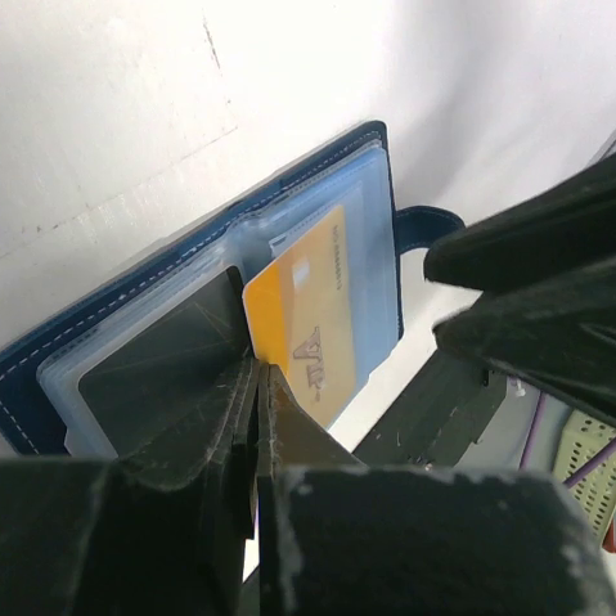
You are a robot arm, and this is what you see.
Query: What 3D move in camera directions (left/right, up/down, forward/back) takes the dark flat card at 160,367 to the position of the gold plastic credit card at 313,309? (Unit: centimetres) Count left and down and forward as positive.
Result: -4, -2, 4
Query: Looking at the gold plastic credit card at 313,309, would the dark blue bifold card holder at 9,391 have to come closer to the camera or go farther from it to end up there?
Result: farther
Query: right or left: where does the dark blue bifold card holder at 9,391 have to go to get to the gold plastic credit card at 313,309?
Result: right
